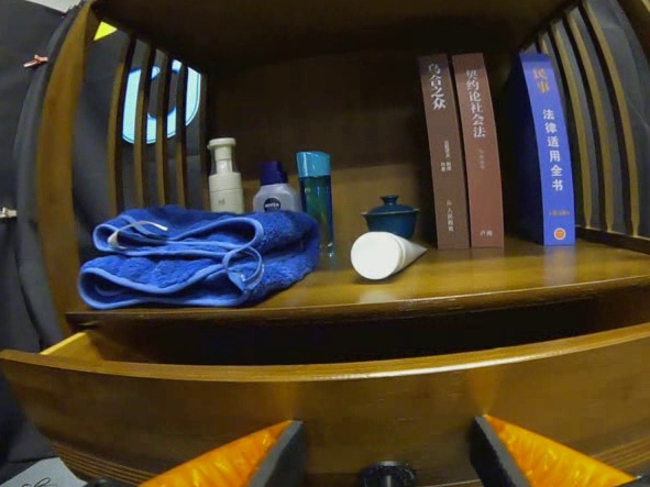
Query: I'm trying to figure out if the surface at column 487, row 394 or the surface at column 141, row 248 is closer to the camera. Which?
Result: surface at column 487, row 394
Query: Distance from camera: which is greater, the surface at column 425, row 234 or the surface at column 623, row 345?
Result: surface at column 425, row 234
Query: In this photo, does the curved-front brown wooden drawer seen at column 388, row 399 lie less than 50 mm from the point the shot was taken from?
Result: no
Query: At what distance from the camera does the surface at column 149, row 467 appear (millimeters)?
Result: 146
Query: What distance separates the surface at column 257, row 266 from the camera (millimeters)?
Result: 222
